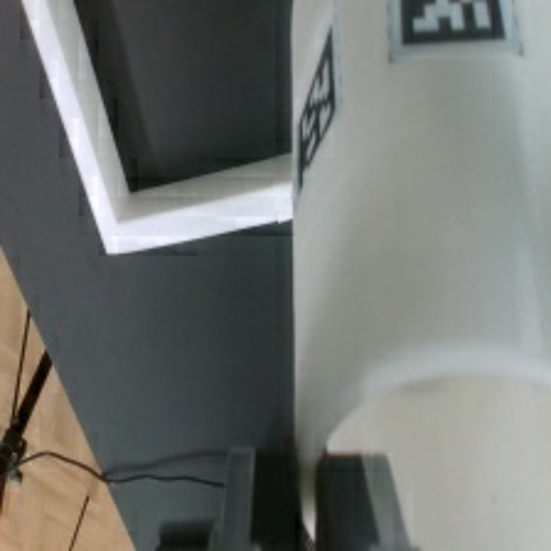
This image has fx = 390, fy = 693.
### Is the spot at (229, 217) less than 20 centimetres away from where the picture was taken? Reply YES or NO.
NO

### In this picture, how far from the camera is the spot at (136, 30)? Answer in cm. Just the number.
32.5

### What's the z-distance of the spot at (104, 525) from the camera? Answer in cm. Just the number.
190.8

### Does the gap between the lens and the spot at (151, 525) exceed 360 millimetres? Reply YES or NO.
YES

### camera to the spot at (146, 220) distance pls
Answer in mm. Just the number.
361

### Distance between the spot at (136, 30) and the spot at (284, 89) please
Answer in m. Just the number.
0.126

